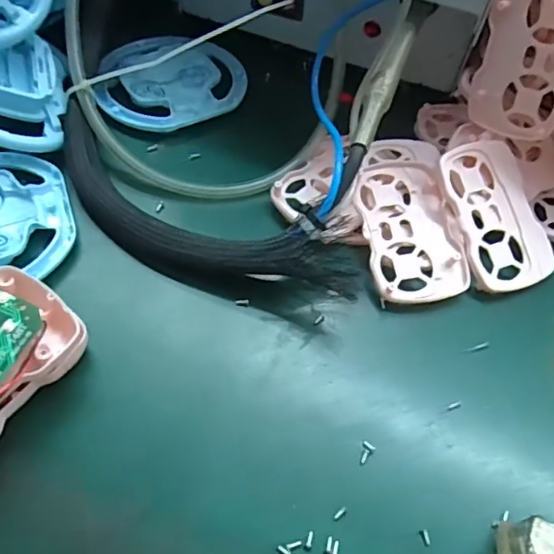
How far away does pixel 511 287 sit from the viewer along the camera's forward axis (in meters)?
0.313

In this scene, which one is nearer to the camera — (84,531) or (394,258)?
(84,531)

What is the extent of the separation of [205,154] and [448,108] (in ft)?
0.564

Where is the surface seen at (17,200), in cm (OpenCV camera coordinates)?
(-15.2, -4.5, 32.3)

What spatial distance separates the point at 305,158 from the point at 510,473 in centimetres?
21.4

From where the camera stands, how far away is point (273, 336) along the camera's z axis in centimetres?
28.8

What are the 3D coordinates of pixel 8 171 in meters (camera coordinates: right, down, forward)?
(-0.159, -0.063, 0.327)

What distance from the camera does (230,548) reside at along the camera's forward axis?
0.769 ft

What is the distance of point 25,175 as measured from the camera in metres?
0.329

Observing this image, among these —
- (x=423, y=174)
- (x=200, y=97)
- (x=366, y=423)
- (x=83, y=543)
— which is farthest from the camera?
(x=200, y=97)

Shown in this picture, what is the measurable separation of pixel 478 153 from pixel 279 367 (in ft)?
0.568

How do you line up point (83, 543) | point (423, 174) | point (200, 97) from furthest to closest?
point (200, 97) > point (423, 174) > point (83, 543)

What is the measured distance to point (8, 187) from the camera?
0.318m

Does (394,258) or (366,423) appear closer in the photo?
(366,423)

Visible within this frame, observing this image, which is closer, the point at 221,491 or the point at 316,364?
the point at 221,491

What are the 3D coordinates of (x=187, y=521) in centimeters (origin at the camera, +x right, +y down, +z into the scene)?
(-4.0, 10.8, 24.2)

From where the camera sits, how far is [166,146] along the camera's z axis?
0.361 m

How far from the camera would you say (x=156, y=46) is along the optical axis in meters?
0.407

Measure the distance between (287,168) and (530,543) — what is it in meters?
0.238

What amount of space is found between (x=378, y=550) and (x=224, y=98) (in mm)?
291

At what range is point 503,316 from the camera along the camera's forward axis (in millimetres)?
305

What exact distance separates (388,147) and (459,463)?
0.193 meters

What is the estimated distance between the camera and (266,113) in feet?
1.256
